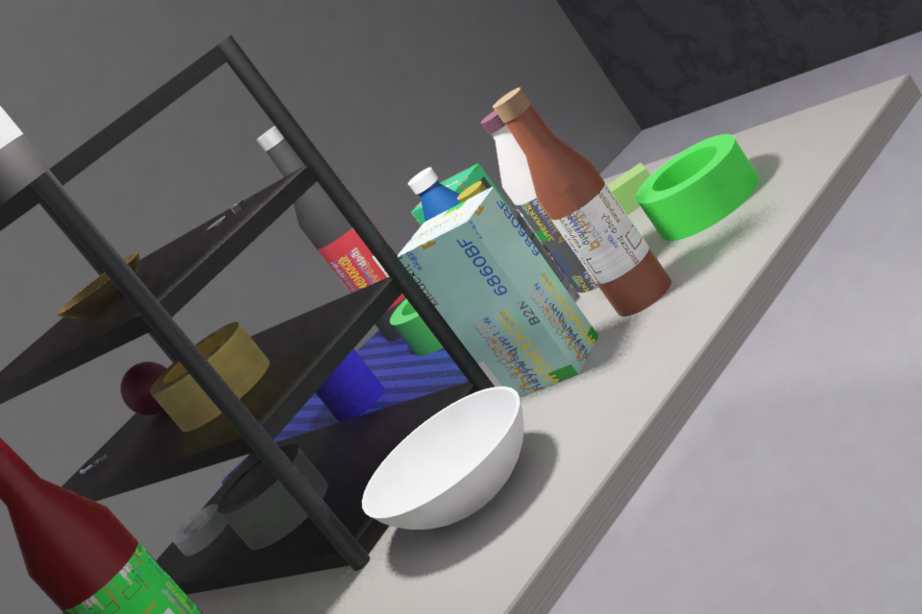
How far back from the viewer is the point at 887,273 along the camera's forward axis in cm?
275.7

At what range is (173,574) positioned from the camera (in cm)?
130.1

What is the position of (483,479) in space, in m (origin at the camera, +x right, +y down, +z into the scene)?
(0.018, 0.135, 0.974)

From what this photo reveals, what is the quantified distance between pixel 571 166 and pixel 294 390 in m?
0.32

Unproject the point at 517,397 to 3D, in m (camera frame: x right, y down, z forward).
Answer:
(0.046, 0.075, 1.029)

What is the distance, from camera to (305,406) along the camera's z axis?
5.180 feet

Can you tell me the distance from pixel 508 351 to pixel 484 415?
0.07m

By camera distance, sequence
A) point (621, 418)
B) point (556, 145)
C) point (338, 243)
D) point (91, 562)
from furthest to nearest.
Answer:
point (338, 243)
point (556, 145)
point (621, 418)
point (91, 562)

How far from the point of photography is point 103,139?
1005 millimetres

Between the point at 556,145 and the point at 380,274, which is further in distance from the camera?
the point at 380,274

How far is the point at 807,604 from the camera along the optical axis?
78.85 inches

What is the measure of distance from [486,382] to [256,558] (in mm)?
277

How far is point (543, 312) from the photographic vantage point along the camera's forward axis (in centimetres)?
111.3

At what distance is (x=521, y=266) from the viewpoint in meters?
1.11

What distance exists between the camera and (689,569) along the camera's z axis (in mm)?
2287

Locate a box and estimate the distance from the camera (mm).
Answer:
(499,295), 1105 mm

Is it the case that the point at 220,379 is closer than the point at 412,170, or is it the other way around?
the point at 220,379

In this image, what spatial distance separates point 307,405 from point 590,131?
3.48 metres
